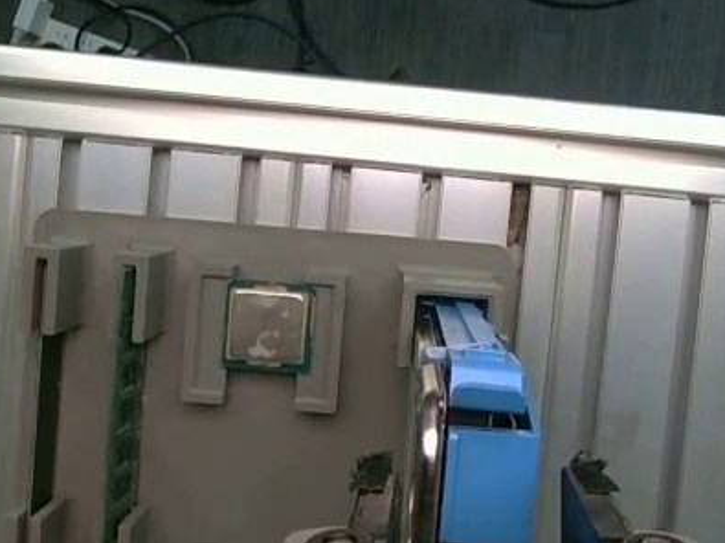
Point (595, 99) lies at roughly 1106 mm from the camera.
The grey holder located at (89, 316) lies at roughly 319 mm from the camera.
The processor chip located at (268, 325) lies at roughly 305 mm from the camera.
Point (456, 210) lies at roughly 316 mm from the camera.
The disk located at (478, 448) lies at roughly 163 mm from the camera.
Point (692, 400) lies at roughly 317 mm from the camera.
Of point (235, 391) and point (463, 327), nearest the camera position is point (463, 327).
